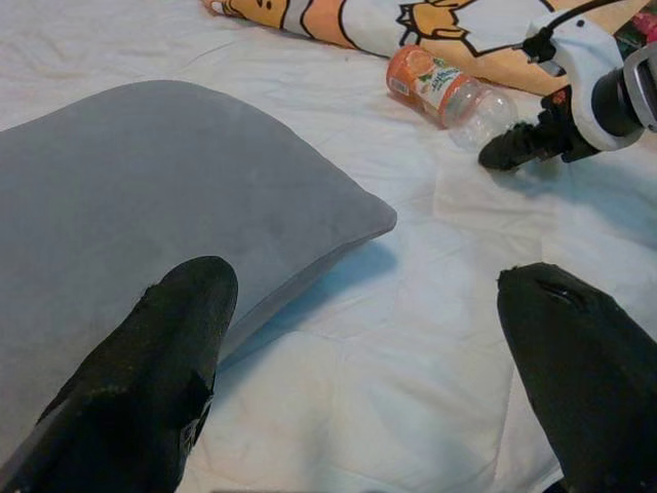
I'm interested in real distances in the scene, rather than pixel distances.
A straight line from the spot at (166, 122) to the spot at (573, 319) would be 10.6 in long.
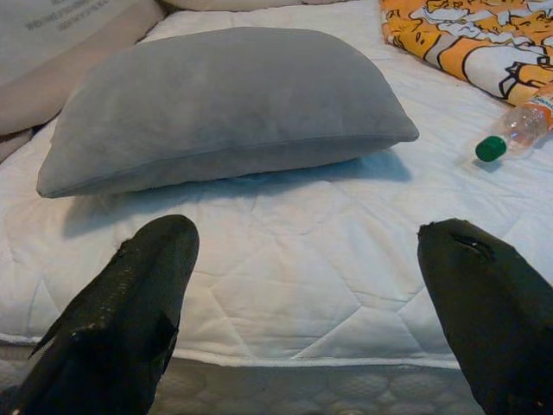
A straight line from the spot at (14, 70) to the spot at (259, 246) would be 22.5 in long.
